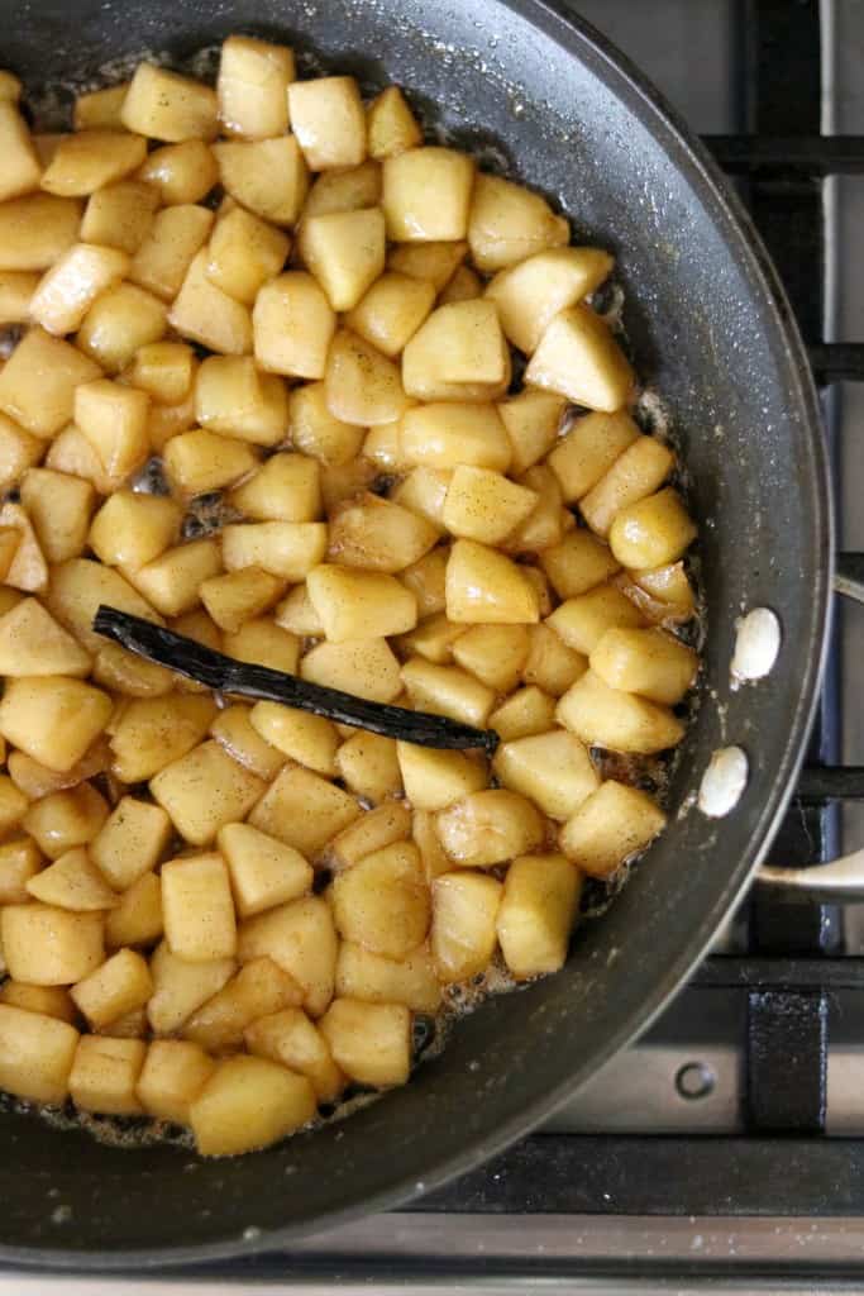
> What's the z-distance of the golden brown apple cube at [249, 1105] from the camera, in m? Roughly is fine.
0.47 metres
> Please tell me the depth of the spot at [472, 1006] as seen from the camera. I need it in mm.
496 millimetres
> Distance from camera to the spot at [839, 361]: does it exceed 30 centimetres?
yes
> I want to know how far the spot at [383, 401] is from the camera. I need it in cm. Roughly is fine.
51 centimetres
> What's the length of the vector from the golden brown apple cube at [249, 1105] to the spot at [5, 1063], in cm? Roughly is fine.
6 centimetres
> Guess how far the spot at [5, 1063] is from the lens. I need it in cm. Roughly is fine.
49 centimetres
